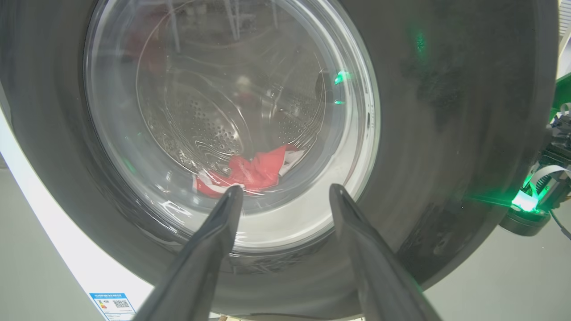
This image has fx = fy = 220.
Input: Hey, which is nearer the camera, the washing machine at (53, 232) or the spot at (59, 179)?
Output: spot at (59, 179)
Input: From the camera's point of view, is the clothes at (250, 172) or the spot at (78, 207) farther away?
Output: clothes at (250, 172)
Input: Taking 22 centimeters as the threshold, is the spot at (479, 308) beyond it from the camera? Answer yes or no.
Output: Yes.
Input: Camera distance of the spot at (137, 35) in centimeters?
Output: 25.2
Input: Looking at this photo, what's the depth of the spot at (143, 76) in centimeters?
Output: 28.8
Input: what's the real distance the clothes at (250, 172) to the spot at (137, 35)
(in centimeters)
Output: 24.3
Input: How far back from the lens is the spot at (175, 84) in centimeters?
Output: 31.3
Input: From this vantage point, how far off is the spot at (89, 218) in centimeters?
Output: 27.2
